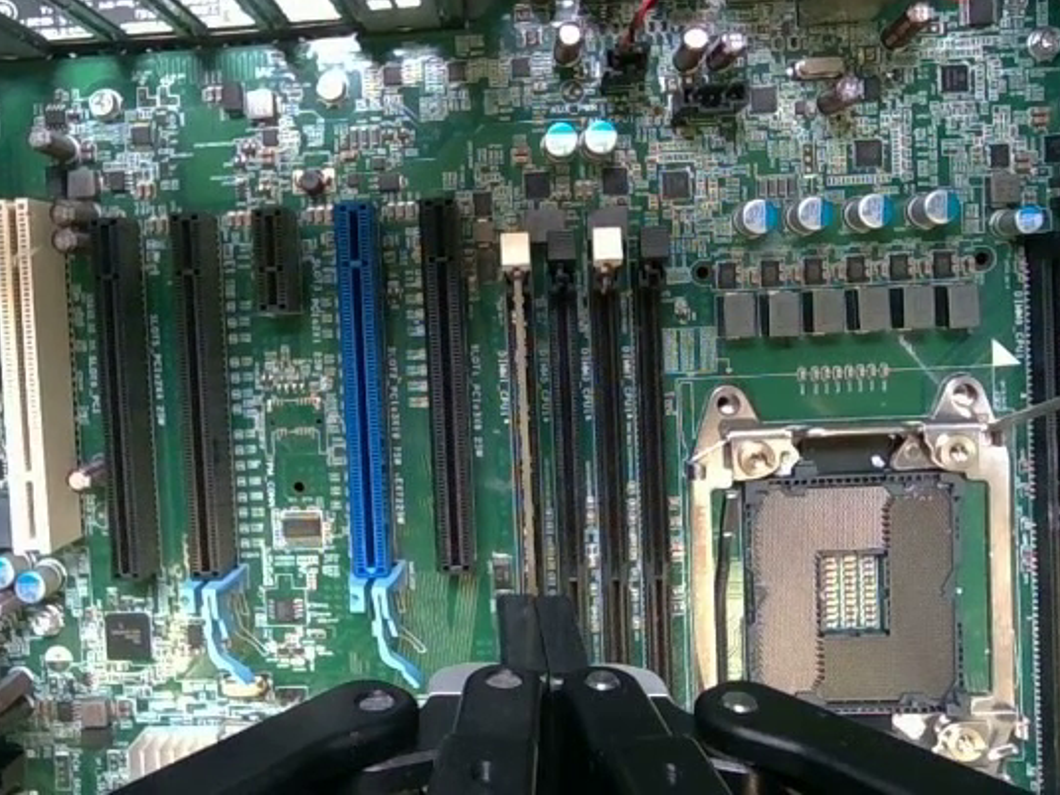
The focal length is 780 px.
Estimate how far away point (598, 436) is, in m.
0.19
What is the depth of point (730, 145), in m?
0.19
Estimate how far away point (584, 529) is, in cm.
18.9
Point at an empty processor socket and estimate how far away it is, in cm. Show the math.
Location: (853, 586)
Opposite edges: (753, 594), (955, 591)
Size in pixels = sqrt((955 - 753)^2 + (594 - 591)^2) = 202 px
Actual size ≈ 4.8 cm
Depth = focal length * actual size / size in pixels = 780 * 4.8 / 202 = 18.5 cm
